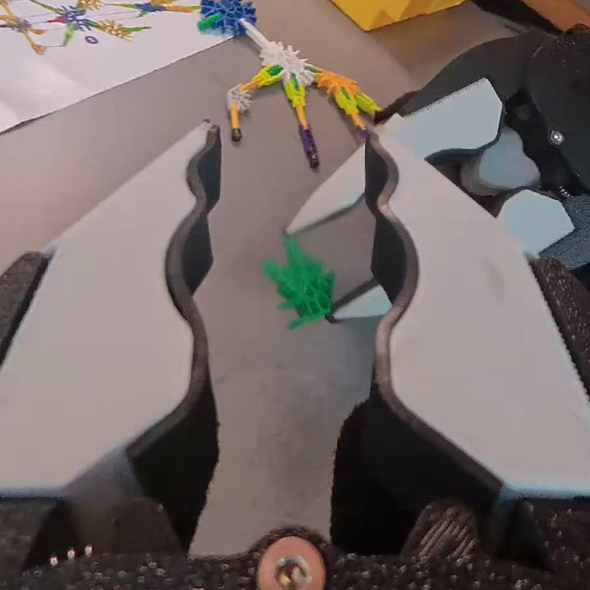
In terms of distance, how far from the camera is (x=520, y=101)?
0.778 ft

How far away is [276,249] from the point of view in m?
0.287

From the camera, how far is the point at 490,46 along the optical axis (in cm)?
23.0

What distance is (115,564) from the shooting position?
5.8cm

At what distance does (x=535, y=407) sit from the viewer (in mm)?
75

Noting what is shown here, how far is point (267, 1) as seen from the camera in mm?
413

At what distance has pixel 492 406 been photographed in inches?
2.93

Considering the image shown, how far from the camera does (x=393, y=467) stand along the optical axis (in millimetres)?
80
